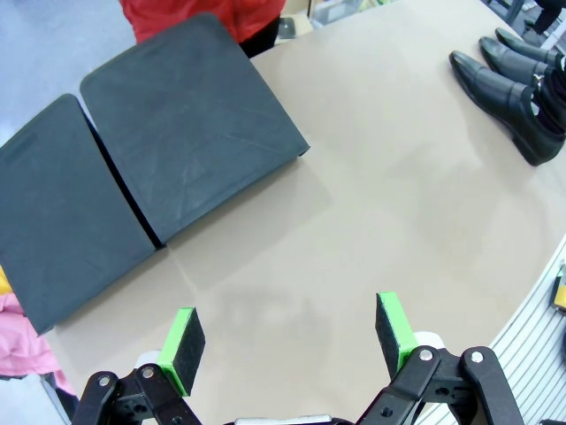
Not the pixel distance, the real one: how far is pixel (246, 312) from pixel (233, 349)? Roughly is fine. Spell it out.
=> fifty-one millimetres
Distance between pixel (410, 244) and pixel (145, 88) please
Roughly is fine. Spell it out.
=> four hundred ten millimetres
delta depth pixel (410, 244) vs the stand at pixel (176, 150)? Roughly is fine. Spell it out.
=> sixty-five millimetres
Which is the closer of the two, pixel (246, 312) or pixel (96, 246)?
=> pixel (96, 246)
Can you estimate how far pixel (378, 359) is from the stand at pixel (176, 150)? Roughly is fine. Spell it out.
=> three hundred sixty-five millimetres
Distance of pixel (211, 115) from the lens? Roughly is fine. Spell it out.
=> three hundred seventy millimetres
